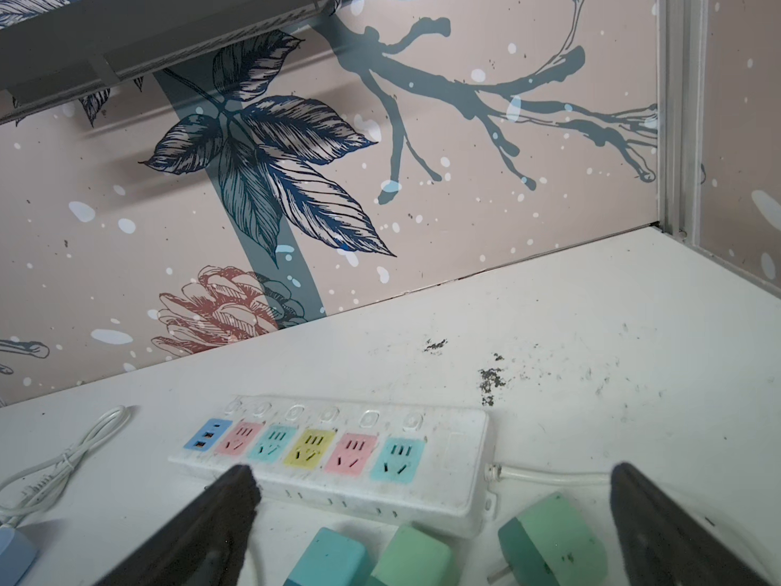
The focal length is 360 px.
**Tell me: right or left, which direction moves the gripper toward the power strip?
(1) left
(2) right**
1

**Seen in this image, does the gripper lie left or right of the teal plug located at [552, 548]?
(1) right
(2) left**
2

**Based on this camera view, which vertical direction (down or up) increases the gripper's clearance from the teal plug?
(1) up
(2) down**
1

